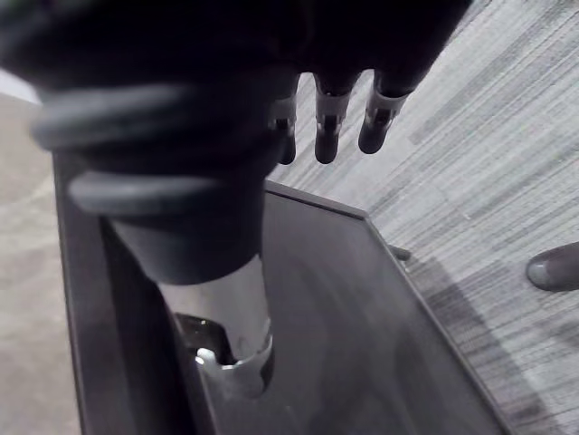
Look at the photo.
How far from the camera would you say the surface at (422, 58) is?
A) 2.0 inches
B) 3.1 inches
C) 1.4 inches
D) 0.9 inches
B) 3.1 inches

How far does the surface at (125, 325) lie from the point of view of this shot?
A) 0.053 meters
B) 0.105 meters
B) 0.105 meters

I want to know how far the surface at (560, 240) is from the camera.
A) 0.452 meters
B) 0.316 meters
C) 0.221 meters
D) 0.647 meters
A) 0.452 meters

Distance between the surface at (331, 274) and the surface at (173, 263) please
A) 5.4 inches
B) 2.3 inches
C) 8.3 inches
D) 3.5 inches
C) 8.3 inches

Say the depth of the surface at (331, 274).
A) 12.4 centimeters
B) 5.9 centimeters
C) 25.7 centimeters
C) 25.7 centimeters

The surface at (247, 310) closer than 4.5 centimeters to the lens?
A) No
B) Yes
A) No

